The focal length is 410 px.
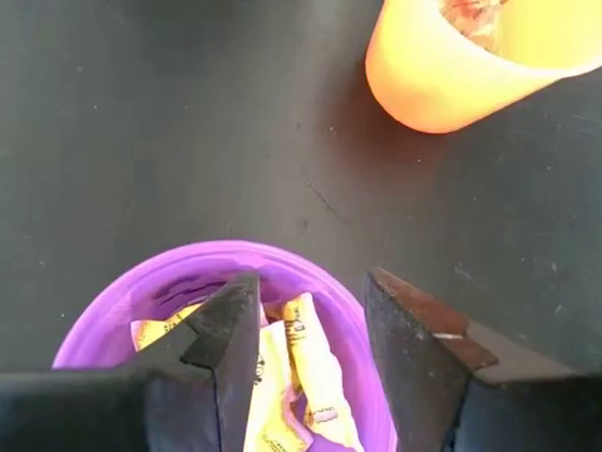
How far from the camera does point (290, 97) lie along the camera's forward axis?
0.321 meters

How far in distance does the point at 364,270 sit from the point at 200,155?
14.8cm

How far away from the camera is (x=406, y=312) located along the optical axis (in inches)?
3.20

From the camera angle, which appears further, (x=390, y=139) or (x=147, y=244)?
(x=390, y=139)

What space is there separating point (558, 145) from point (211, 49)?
302 millimetres

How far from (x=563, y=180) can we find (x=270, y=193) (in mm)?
249

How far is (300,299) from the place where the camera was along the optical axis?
0.204 metres

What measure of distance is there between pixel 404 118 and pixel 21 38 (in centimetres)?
29.9

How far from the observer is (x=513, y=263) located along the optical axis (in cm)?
33.0

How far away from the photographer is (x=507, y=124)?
35.5 cm

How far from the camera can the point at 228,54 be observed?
0.318 m

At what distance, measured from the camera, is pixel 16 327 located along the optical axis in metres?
0.252

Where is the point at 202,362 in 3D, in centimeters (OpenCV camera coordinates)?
(-1.5, 2.0, 6.0)

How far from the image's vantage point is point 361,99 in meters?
0.333

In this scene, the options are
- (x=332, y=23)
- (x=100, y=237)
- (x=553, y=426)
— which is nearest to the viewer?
(x=553, y=426)

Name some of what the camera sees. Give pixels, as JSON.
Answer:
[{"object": "purple cup", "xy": [112, 315]}]

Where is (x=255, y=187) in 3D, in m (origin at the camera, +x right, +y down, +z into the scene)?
(-0.034, -0.028, 0.301)

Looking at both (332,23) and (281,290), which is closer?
(281,290)
